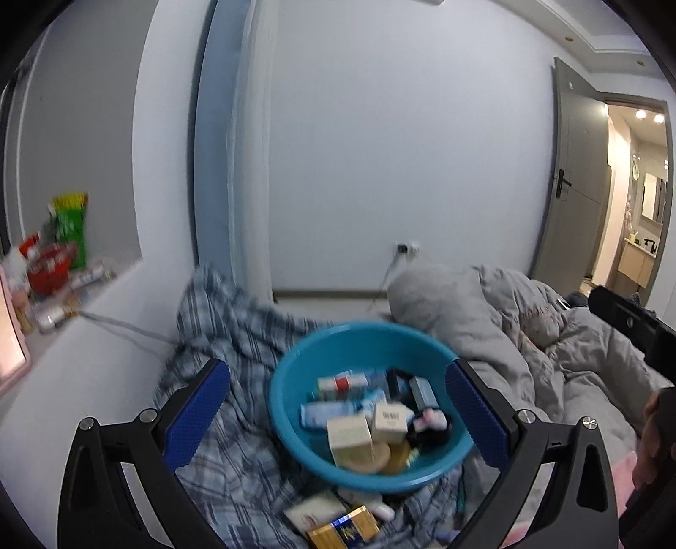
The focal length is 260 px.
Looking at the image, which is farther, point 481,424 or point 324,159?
point 324,159

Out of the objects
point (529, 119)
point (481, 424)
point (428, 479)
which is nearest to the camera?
point (481, 424)

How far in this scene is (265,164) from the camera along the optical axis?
3.051ft

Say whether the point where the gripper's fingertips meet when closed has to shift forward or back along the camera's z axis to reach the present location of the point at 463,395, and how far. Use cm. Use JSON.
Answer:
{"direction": "back", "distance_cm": 4.1}

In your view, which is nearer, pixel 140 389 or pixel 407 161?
pixel 140 389

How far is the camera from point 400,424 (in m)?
0.347

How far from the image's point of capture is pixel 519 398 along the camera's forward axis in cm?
33.3

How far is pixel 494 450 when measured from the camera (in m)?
0.061

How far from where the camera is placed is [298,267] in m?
1.568

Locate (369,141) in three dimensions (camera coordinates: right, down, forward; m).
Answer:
(0.172, -0.781, 1.254)

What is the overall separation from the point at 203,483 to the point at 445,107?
178.0 cm

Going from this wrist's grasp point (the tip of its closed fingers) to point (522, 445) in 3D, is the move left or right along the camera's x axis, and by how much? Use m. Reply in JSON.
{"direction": "right", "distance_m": 0.053}

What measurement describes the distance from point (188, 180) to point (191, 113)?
25.0cm

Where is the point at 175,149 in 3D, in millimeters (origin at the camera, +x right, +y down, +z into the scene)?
(-501, -421, 608)

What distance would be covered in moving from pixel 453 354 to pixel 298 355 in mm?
295

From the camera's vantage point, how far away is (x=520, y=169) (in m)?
1.350

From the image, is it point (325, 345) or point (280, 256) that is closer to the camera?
point (325, 345)

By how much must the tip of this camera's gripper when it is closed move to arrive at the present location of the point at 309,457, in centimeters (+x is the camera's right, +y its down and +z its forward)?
(-3.6, 18.3, 14.5)

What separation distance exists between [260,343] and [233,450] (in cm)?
29.2

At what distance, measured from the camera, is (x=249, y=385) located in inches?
17.69

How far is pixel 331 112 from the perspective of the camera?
1161mm

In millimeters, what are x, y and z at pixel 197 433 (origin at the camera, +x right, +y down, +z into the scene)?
(-52, 55, 75)

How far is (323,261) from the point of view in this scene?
1563 mm

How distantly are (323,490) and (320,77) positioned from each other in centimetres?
160.4

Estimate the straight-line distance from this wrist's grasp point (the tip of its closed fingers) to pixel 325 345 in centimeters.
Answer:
37.6

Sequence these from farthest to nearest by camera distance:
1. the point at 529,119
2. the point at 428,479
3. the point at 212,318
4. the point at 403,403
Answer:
the point at 529,119
the point at 212,318
the point at 403,403
the point at 428,479

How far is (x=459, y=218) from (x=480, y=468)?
1.519m
